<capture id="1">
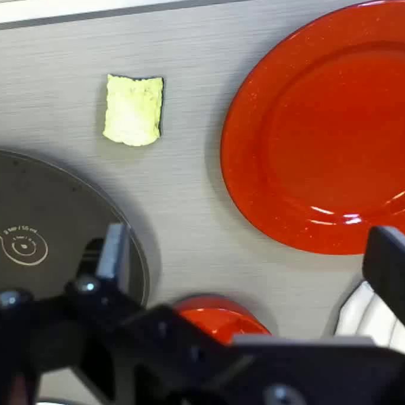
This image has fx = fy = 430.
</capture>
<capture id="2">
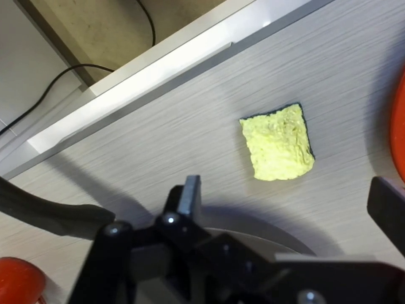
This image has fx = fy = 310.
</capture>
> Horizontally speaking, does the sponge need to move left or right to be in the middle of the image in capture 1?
right
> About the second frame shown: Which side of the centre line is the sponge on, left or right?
right
